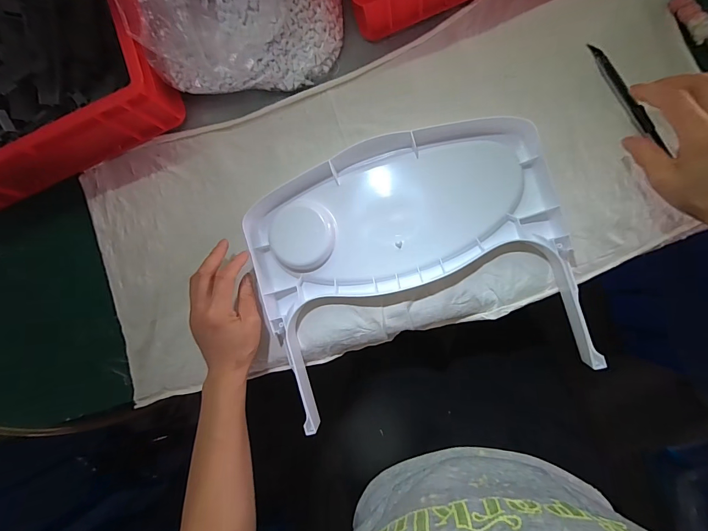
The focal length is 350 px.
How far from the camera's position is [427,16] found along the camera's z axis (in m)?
0.399

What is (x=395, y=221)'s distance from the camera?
394mm

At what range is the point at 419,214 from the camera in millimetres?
391

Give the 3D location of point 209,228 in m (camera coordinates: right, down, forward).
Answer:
(-0.180, -0.045, 0.436)

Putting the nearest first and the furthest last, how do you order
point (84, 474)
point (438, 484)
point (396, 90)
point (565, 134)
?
point (438, 484), point (565, 134), point (396, 90), point (84, 474)

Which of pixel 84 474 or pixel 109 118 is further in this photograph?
pixel 84 474

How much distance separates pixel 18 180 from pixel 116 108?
0.181 metres

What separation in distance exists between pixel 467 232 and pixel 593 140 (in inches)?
6.29

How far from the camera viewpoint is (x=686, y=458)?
2.799ft

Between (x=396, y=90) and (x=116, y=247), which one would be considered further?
(x=116, y=247)

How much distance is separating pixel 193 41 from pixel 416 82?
24.3 centimetres

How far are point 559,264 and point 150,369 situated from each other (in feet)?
1.612

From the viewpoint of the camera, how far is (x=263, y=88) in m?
0.427

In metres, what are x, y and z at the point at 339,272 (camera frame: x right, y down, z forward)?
(-0.016, 0.008, 0.399)

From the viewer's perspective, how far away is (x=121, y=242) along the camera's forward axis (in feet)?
1.500

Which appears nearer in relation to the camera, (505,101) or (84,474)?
(505,101)

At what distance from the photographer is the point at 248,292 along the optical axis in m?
0.394

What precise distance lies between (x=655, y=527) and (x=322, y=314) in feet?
3.484

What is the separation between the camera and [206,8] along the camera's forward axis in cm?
39.3

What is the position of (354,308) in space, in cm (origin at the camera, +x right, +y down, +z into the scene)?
(0.0, 5.0, 40.9)

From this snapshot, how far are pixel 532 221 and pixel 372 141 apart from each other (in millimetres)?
192

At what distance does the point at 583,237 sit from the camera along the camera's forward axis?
0.368 meters

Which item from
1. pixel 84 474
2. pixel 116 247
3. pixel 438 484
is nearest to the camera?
pixel 438 484
